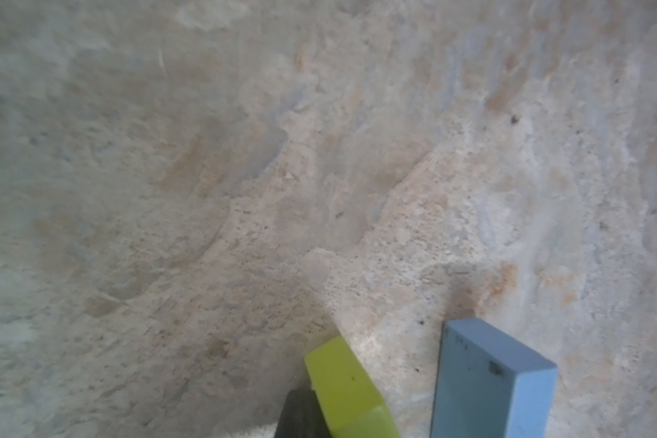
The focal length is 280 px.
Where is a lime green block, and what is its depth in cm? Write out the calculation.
Pixel: (362, 427)
Edges: (329, 430), (384, 402)
Span in the image = sqrt((384 - 329)^2 + (430 - 402)^2) = 62 px
Physical span ≈ 1.5 cm
Depth = focal length * physical span / span in the image = 280 * 1.5 / 62 = 6.8 cm
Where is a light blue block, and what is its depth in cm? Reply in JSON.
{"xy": [497, 379], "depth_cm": 8.2}
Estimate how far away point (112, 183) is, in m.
0.072
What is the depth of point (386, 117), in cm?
8.2
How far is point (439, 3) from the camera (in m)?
0.078
